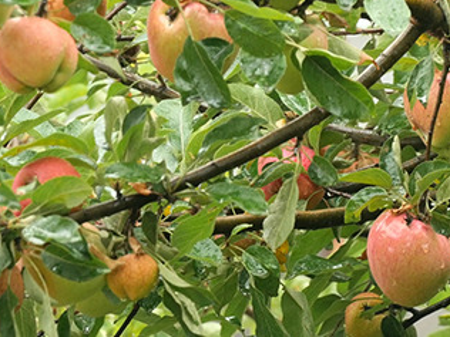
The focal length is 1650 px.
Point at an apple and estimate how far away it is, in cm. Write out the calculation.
Position in the image: (409, 258)
Edge pixels: (380, 215), (433, 295)
Apparent size = sqrt((433 - 380)**2 + (295 - 215)**2) = 96 px
True size ~ 8.0 cm
Distance = focal length * true size / apparent size = 1650 * 8.0 / 96 = 137.5 cm
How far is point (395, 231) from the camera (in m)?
1.383
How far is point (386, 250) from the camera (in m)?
1.379
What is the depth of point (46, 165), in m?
1.323
